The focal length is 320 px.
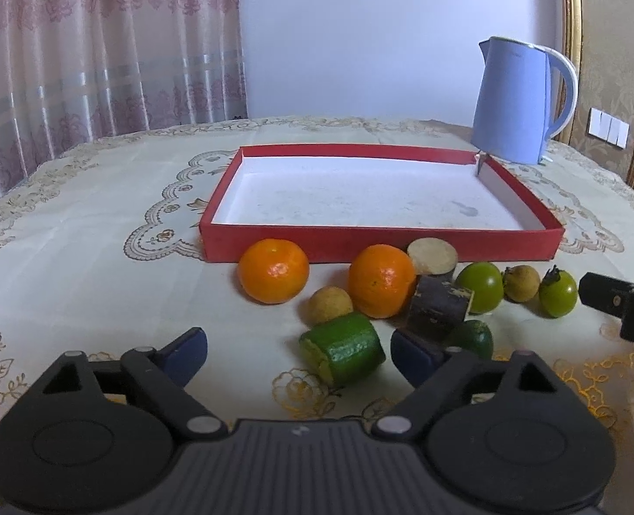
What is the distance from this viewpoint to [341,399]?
153 millimetres

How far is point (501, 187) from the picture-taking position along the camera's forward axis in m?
0.343

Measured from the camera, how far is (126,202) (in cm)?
33.2

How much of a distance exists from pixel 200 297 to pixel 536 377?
0.199m

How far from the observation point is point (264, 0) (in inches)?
38.77

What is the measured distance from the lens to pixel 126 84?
774mm

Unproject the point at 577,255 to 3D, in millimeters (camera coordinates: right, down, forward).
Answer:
(276, 0, 260)

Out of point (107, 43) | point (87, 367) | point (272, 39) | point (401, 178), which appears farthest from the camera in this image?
point (272, 39)

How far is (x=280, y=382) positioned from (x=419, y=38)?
119.5 centimetres

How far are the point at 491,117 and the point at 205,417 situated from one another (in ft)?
2.059

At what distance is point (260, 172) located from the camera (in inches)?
15.14

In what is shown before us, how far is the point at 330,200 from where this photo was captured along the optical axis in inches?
12.79

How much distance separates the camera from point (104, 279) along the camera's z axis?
22.2cm

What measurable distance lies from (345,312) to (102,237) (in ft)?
0.815

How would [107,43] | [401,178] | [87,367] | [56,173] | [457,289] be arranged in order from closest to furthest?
[87,367]
[457,289]
[401,178]
[56,173]
[107,43]

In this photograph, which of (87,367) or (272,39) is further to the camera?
(272,39)

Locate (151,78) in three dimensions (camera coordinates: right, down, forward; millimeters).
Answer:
(-525, -574, 826)

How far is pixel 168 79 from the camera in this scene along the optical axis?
0.896m

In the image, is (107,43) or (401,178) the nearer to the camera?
(401,178)

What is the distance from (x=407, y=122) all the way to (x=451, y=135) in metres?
0.111

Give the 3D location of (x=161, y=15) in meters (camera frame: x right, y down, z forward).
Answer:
(-0.496, -0.792, 0.744)

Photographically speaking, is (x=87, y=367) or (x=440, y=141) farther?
(x=440, y=141)

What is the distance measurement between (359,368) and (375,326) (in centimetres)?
5.0
